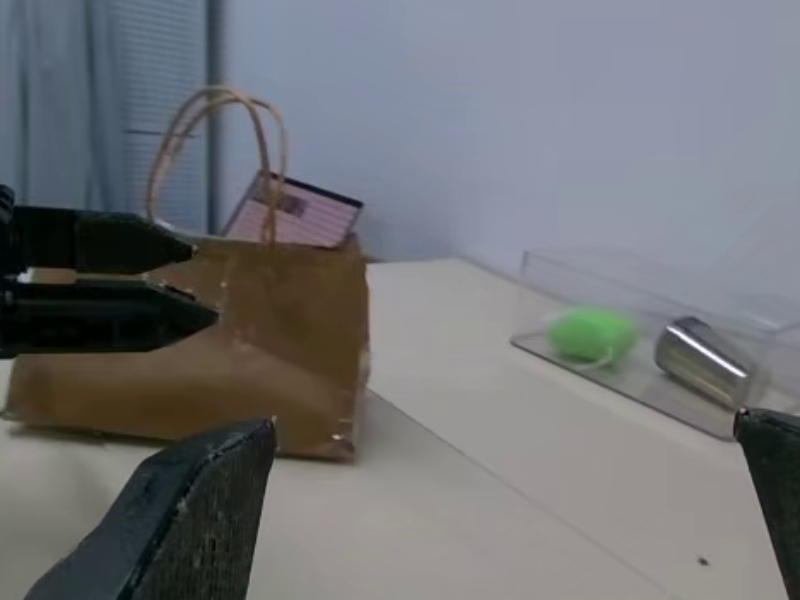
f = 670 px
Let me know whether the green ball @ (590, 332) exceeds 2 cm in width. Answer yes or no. yes
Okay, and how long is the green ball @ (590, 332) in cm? 9
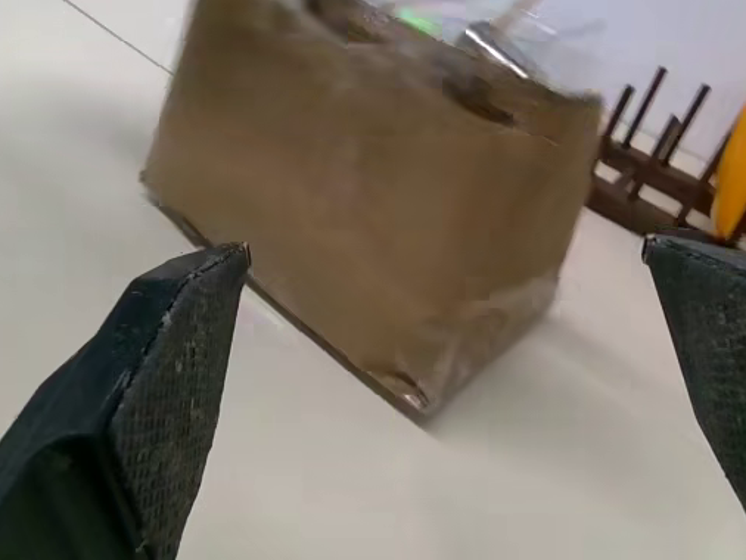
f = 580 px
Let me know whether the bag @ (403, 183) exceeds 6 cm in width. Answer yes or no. yes
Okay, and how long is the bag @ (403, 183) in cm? 22
